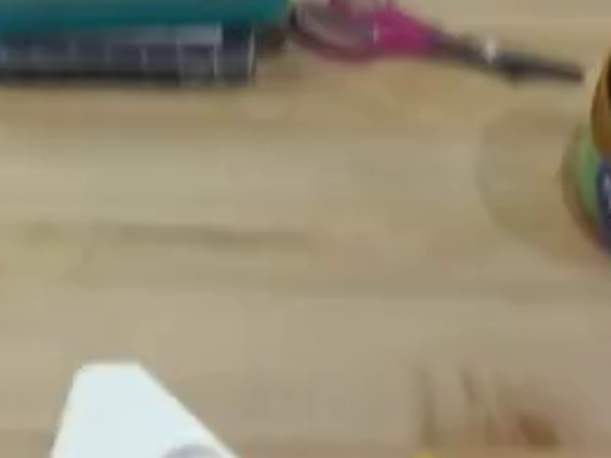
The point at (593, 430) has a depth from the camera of 46.3 cm.
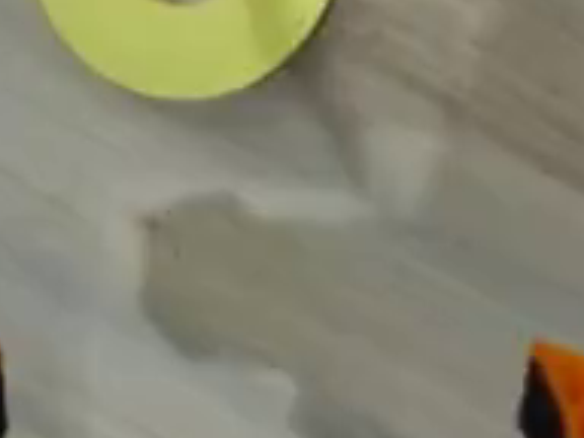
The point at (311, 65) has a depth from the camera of 33.3 cm.
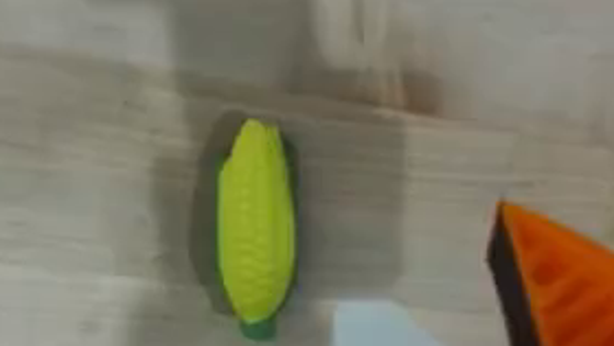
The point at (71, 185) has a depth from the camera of 34.1 cm.
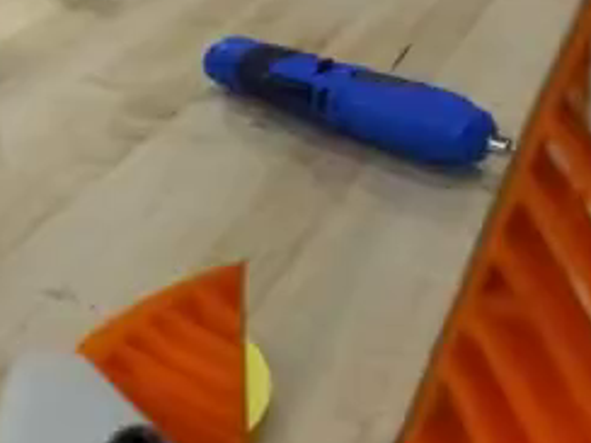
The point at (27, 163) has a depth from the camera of 54.1 cm.
